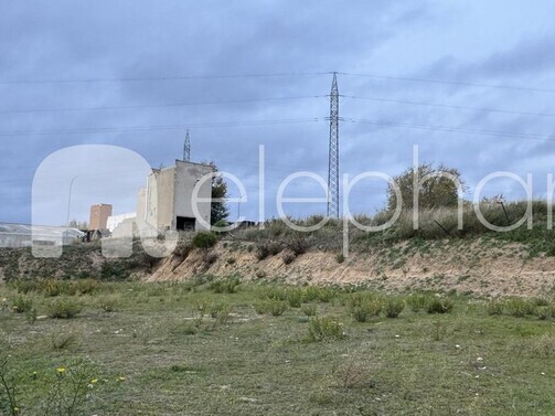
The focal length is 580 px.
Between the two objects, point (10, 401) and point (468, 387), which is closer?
point (10, 401)

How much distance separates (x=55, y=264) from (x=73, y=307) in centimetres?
2437

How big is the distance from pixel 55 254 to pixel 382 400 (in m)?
35.3

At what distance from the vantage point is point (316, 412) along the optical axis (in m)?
5.84

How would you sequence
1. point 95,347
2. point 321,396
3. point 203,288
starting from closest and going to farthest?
point 321,396, point 95,347, point 203,288

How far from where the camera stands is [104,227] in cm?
6101

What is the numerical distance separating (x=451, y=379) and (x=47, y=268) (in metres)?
33.1

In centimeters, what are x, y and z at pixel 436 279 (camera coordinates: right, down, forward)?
(610, 276, 2169)

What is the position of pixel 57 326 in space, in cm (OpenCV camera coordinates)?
(-440, 239, 1220)

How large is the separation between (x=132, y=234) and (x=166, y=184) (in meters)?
5.55

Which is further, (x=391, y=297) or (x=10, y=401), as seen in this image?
(x=391, y=297)

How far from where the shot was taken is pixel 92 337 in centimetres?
1080

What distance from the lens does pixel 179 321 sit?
41.5ft

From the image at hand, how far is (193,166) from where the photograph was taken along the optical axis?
4500 cm

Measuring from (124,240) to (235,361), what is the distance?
3496cm

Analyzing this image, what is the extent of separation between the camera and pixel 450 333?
11.0 metres

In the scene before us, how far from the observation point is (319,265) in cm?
2738

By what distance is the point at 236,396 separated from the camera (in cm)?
648

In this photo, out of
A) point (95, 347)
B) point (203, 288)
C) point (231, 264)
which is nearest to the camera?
point (95, 347)

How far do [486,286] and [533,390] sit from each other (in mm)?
13800

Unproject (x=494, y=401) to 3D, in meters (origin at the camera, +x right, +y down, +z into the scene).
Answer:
(2.36, 2.10, 6.10)

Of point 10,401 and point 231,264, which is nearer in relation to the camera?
point 10,401

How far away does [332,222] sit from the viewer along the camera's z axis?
1286 inches
